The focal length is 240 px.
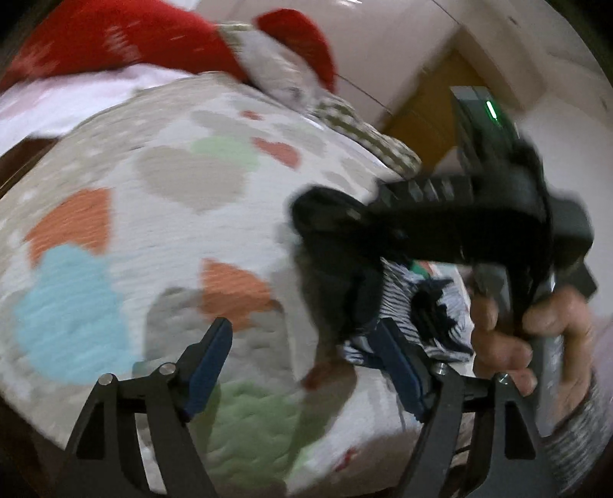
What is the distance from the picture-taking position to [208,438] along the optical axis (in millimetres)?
96

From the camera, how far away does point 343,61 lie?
4.985ft

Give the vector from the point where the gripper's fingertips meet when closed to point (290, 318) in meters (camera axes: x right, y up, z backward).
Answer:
(-0.011, -0.012, -0.048)

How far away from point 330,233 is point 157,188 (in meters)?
0.161

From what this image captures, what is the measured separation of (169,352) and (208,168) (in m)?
0.202

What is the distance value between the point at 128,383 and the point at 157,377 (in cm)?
1.4

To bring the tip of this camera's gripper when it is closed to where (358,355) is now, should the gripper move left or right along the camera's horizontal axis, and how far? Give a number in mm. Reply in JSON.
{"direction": "right", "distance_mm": 43}

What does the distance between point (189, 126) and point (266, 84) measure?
0.437 meters

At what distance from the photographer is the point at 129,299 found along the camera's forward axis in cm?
11.4

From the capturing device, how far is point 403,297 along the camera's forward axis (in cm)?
26.2

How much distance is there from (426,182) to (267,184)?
0.223 meters

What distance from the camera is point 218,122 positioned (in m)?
0.321

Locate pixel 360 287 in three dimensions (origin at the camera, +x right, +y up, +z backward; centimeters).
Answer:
(3.6, -2.0, -14.9)

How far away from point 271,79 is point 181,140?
484 millimetres

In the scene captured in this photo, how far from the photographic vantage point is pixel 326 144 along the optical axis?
20.33 inches

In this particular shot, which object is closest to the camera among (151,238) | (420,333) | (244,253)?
(151,238)

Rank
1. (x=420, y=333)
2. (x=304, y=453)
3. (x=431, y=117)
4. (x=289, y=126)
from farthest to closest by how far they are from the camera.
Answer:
(x=431, y=117)
(x=289, y=126)
(x=420, y=333)
(x=304, y=453)

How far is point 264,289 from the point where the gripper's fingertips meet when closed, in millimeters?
61

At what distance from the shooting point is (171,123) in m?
0.253

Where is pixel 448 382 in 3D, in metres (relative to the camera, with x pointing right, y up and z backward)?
(0.050, -0.044, -0.063)

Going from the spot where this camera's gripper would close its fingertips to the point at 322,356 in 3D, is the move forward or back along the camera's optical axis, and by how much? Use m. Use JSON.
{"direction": "forward", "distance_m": 0.042}

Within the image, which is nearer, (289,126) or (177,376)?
(177,376)

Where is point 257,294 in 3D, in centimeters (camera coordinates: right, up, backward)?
(-3.5, -2.8, -17.5)

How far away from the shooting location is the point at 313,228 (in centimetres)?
17.0

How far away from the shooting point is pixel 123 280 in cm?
11.7

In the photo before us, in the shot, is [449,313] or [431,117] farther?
[431,117]

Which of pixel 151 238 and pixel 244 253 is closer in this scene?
pixel 151 238
